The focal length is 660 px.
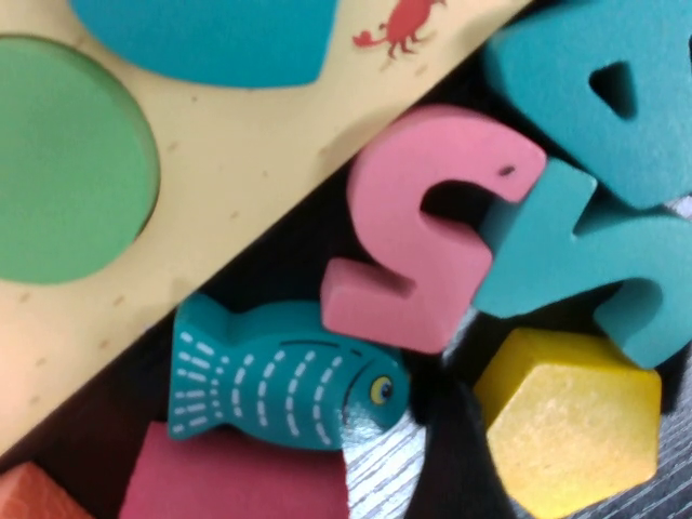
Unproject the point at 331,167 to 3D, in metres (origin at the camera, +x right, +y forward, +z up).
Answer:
(-0.003, 0.099, 0.015)

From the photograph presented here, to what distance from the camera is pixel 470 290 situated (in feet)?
0.34

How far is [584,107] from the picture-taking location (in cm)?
9.3

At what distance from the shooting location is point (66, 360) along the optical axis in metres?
0.11

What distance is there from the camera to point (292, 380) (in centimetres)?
10.6

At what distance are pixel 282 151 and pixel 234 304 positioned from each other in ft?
0.10

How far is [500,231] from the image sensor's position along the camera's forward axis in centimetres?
10.3

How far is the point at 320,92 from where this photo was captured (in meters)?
0.09

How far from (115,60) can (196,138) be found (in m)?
0.01

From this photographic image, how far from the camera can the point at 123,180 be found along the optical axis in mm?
92

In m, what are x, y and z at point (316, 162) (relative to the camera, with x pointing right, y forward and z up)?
(-0.005, 0.098, 0.015)

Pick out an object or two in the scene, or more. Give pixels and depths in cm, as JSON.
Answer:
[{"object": "teal fish", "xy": [287, 383], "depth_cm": 10.6}, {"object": "teal number", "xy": [604, 161], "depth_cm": 9.7}, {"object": "red block", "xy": [227, 482], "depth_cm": 11.0}, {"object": "pink number", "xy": [427, 231], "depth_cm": 9.9}]

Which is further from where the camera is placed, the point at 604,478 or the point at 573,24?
the point at 604,478

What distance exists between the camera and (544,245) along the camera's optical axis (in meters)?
0.10

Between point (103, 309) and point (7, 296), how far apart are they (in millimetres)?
14

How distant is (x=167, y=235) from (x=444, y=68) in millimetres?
48
